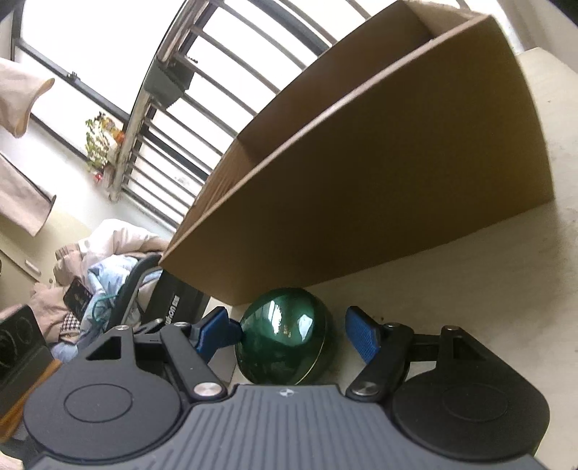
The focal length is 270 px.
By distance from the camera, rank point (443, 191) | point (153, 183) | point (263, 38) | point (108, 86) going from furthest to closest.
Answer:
point (153, 183) > point (108, 86) > point (263, 38) > point (443, 191)

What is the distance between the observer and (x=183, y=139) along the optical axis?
933 millimetres

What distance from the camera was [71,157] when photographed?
1.19 metres

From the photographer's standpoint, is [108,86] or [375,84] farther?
[108,86]

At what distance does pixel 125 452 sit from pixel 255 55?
83.7 cm

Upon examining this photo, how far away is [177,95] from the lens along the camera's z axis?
712mm

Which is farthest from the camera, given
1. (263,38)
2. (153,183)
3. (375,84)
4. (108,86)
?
(153,183)

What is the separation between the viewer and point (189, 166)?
103.5 cm

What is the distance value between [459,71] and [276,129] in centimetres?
37.6

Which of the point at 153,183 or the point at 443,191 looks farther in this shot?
the point at 153,183

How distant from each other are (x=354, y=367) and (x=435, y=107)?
0.501ft

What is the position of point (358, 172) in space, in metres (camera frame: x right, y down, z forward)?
(0.034, -0.039, 0.128)

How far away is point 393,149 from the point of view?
112 mm

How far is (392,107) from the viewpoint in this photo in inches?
3.75

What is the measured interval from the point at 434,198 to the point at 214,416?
138 millimetres

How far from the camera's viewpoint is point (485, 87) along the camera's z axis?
71 millimetres

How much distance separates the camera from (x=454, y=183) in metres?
0.12

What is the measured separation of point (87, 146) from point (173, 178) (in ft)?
1.97

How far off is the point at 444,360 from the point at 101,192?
1.76 meters

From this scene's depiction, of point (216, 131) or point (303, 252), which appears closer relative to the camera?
point (303, 252)

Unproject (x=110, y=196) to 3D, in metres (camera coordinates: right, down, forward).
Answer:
(-1.078, -0.315, 1.331)

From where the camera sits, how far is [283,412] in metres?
0.05

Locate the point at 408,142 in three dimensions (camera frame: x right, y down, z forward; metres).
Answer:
(0.053, -0.048, 0.106)
